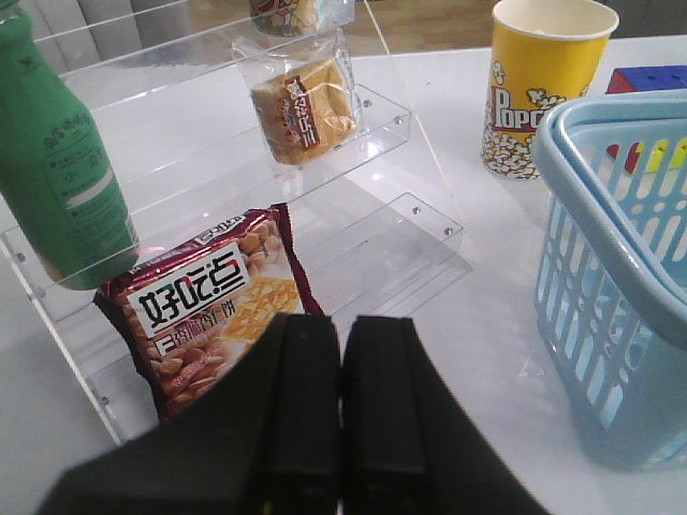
Given the point at (395, 423) and the point at (181, 347), return the one farther from the camera. Use a full sentence.
Looking at the point at (395, 423) and the point at (181, 347), the one further back is the point at (181, 347).
Given the point at (563, 317) and the point at (572, 217), return the one farther from the camera. Use a full sentence.
Looking at the point at (563, 317) and the point at (572, 217), the one further back is the point at (563, 317).
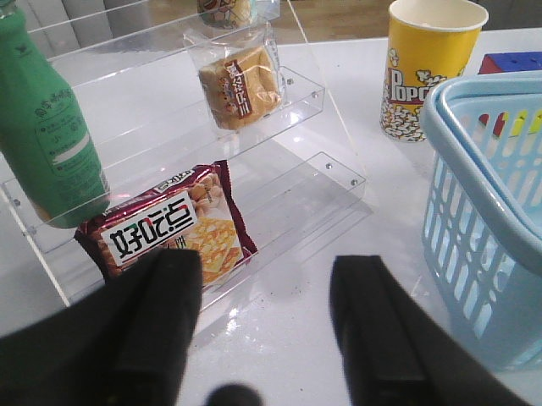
Given the point at (450, 296) and the point at (81, 311), return the one farther from the camera. Use a full sentence.
Looking at the point at (450, 296) and the point at (81, 311), the one further back is the point at (450, 296).
Given the point at (178, 130) and the point at (33, 123), return the one farther from the camera. Use a full sentence.
Looking at the point at (178, 130) and the point at (33, 123), the one further back is the point at (178, 130).
